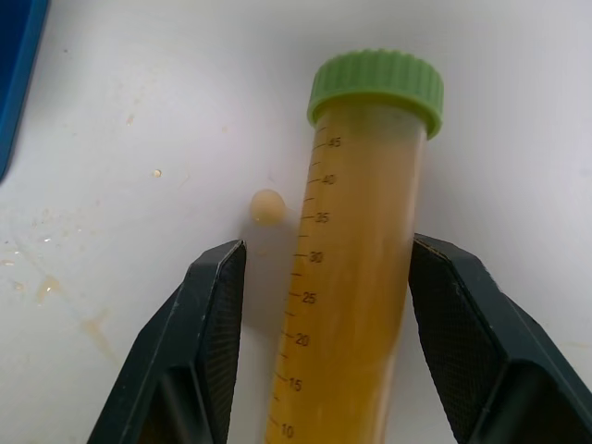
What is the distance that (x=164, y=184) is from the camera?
0.369ft

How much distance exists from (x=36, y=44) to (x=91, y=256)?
0.07 meters

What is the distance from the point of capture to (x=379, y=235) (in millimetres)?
81

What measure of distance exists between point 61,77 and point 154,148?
3.9 centimetres

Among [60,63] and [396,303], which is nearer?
[396,303]

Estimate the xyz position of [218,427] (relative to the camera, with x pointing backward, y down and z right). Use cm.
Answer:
(-6.9, 3.9, -1.4)

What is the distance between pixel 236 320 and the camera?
8.9 centimetres

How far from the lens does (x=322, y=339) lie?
0.260 feet

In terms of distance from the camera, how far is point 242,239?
0.363 feet

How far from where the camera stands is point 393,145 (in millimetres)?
84

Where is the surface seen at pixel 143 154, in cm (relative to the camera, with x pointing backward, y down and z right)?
(-11.4, -2.1, -4.6)

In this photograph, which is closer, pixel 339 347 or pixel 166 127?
pixel 339 347

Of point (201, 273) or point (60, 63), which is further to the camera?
point (60, 63)

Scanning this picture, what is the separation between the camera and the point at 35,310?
0.343ft

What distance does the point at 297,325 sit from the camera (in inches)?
3.26

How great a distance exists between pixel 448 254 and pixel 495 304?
0.062 feet

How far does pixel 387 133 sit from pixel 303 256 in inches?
1.34

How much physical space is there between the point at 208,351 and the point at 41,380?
7.0cm

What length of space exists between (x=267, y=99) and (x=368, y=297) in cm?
7.2

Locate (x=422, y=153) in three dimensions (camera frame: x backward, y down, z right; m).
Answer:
(-0.089, -0.017, 0.031)

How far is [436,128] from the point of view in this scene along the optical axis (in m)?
0.09
